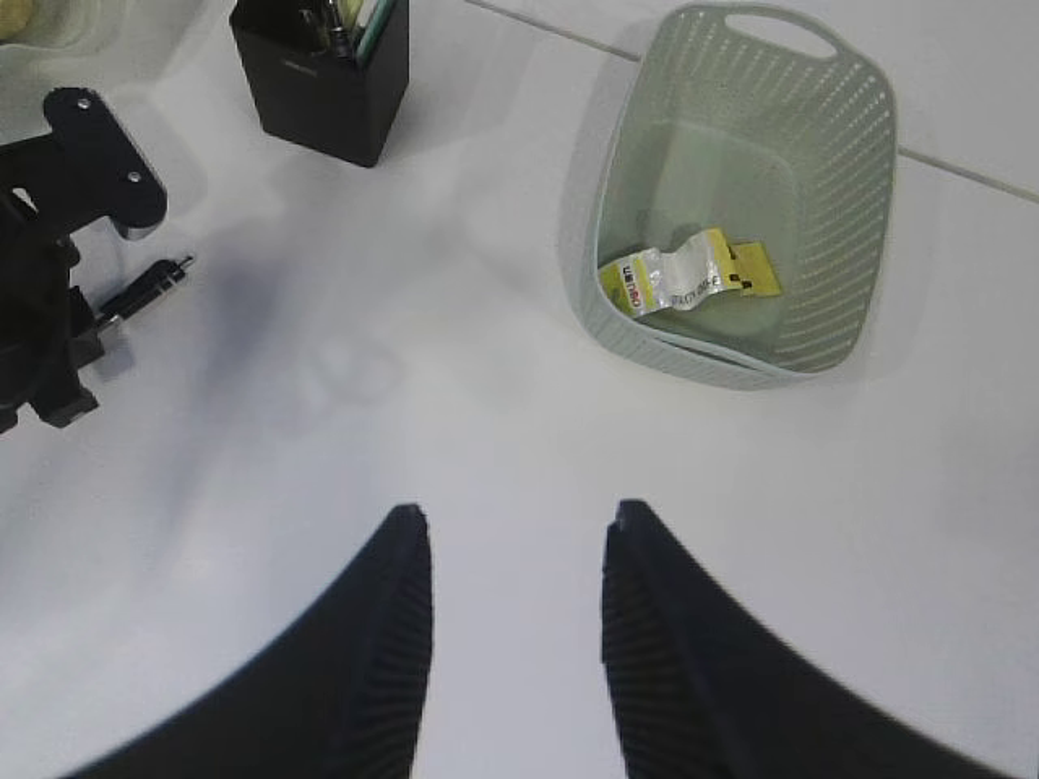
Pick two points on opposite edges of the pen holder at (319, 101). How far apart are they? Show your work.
Real span ≈ 9.5 cm
Edges: (249, 83), (406, 83)
Span in pixels = 406 − 249 = 157 px
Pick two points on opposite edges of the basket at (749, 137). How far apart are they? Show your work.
Real span ≈ 17.4 cm
Edges: (608, 163), (886, 230)
Span in pixels = √((886 − 608)² + (230 − 163)²) = 286 px
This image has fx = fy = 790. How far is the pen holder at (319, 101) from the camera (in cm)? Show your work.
Depth = focal length × real span / span in pixels = 790 × 9.5 / 157 = 47.8 cm
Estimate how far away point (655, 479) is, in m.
0.475
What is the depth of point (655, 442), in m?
0.481
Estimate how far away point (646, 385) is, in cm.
48.9
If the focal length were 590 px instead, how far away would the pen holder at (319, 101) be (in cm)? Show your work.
Depth = focal length × real span / span in pixels = 590 × 9.5 / 157 = 35.7 cm
